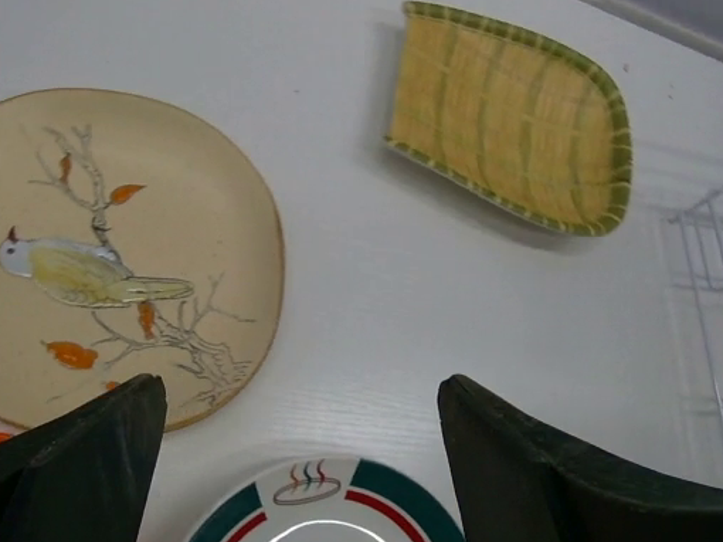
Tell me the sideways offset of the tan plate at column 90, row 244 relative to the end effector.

12.6cm to the left

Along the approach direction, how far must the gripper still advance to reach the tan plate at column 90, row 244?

15.1cm

